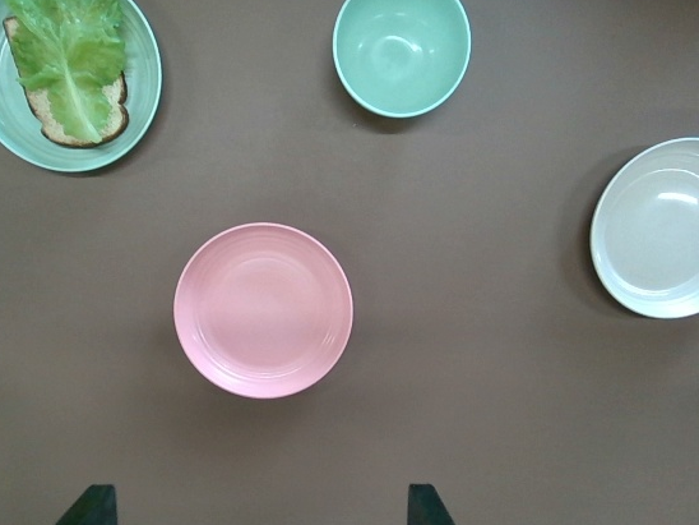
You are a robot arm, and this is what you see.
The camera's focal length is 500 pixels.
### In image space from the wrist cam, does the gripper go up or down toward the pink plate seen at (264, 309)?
up

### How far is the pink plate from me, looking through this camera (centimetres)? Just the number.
57.1

